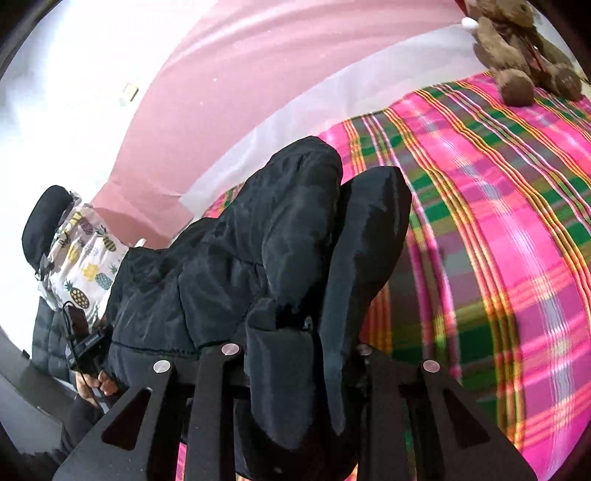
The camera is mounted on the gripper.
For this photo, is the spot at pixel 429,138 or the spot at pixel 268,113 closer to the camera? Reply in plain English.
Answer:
That would be the spot at pixel 429,138.
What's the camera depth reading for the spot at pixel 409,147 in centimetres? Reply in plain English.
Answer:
About 39.8cm.
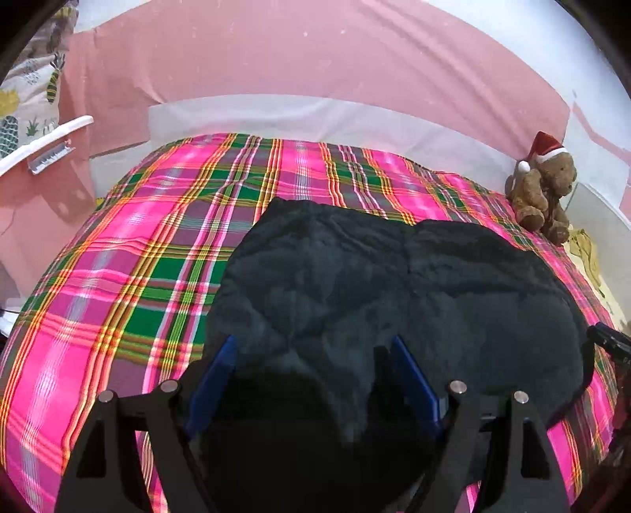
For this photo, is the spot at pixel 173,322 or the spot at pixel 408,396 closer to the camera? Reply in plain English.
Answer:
That would be the spot at pixel 408,396.
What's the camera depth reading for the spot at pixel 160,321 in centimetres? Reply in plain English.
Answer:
About 19.8cm.
